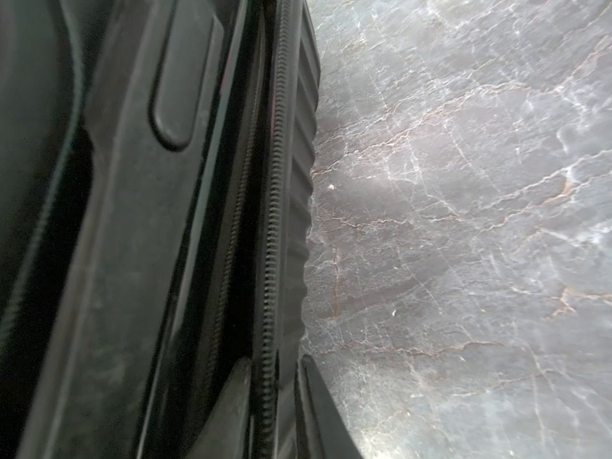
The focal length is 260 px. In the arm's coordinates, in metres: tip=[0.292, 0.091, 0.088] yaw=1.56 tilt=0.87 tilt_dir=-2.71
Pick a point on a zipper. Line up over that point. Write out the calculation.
Zipper: pixel (272, 244)
Where the gripper would land: (277, 380)
Offset right in the image ≈ 0.008 m
Offset up in the image ≈ 0.041 m
Image right, in the arm's axes = (cos(yaw), sin(yaw)) = (cos(1.56), sin(1.56)) = (0.011, 1.000)
Image up, in the arm's axes = (-sin(yaw), cos(yaw)) = (-1.000, 0.011)
Move = offset right × image right + offset up × image up = 0.008 × (0.011, 1.000) + 0.041 × (-1.000, 0.011) = (-0.041, 0.008) m
New position = tip + move = (0.292, 0.091) + (-0.041, 0.008) = (0.251, 0.099) m
Distance to move = √((-0.041)² + 0.008²) = 0.042 m
Lined up before the move (within 0.02 m)? 0.042 ≥ 0.02, so no
